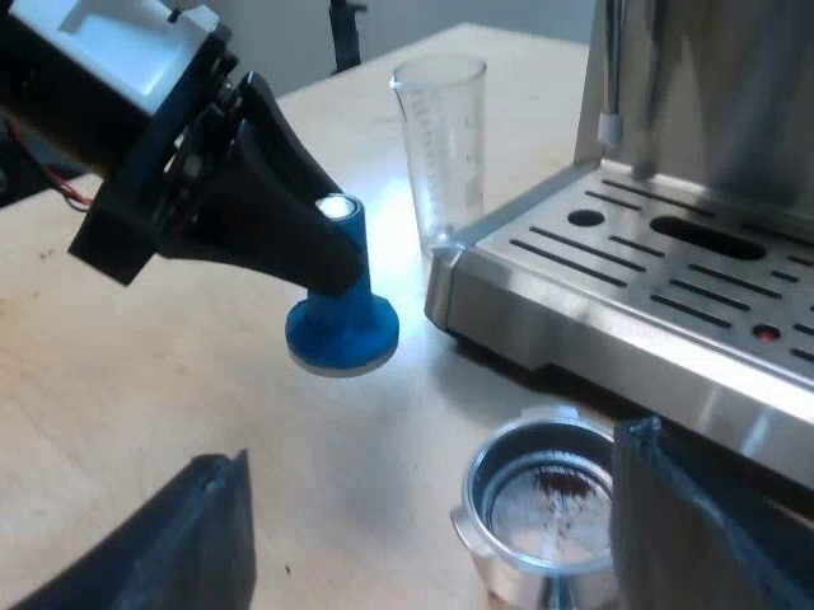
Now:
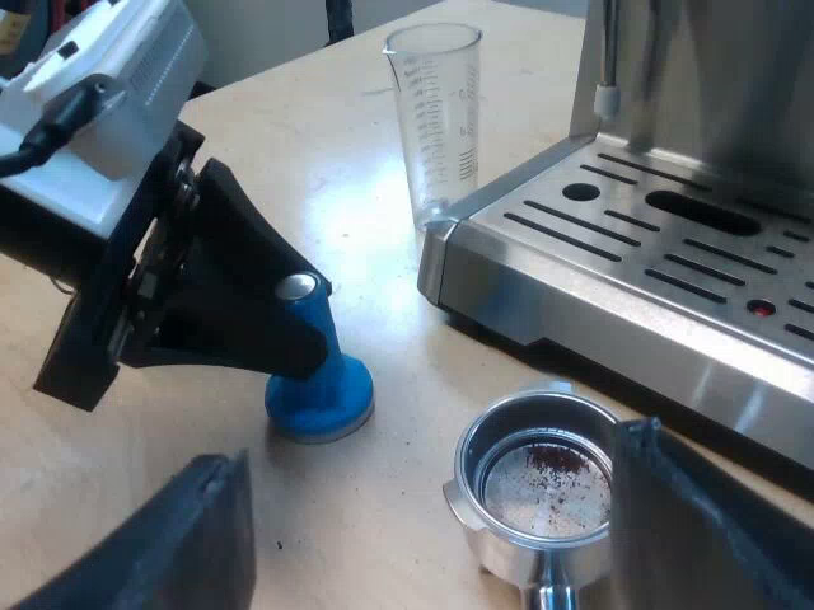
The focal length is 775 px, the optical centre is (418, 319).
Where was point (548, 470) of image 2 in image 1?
[556, 495]
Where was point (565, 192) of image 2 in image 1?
[570, 218]
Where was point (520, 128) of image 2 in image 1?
[526, 155]
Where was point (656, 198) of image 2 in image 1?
[661, 224]
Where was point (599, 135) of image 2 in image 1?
[603, 161]
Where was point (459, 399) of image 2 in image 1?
[467, 424]
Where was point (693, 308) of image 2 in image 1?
[699, 333]
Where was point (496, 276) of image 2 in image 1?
[502, 301]
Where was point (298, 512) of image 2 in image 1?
[306, 538]
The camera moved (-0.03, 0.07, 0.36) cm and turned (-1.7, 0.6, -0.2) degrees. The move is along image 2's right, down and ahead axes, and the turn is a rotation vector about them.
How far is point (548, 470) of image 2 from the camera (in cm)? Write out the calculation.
Same point in image 1: (556, 495)
Lens distortion: small
With the camera's turn undone = (556, 495) rotated by (1.7, -0.6, 0.2) degrees = (546, 471)
Parallax in x = 546 - 548 = -2 px, too small to triangulate
Depth by eye: about 26.6 cm
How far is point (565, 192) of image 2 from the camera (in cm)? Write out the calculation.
Same point in image 1: (570, 218)
Lens distortion: small
With the camera's turn undone = (570, 218) rotated by (1.7, -0.6, 0.2) degrees = (563, 195)
Parallax in y = 195 - 192 = 3 px, too small to triangulate
Depth by eye: about 40.1 cm
